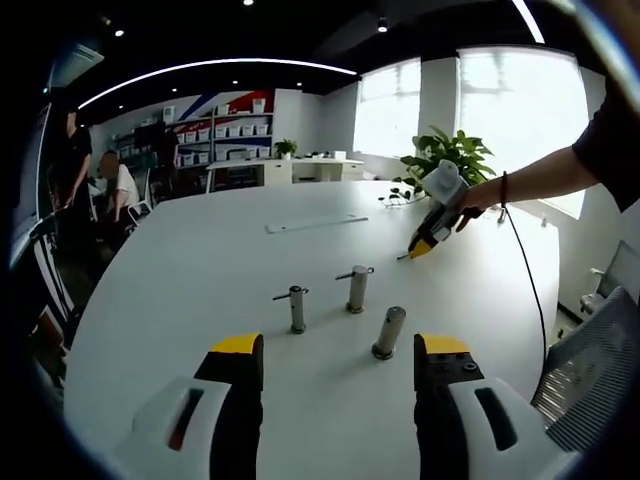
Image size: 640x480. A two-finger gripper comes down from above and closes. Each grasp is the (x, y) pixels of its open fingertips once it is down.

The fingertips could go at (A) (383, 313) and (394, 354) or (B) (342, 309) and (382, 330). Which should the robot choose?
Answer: A

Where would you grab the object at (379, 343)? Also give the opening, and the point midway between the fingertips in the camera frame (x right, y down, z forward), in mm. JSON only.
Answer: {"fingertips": [[367, 324], [411, 342]], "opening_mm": 51, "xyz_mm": [57, 93, 199]}

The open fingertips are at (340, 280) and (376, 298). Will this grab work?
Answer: Yes

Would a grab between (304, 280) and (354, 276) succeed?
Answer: No

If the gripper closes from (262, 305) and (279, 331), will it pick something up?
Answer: No

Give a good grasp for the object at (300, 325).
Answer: [[288, 298], [306, 323]]

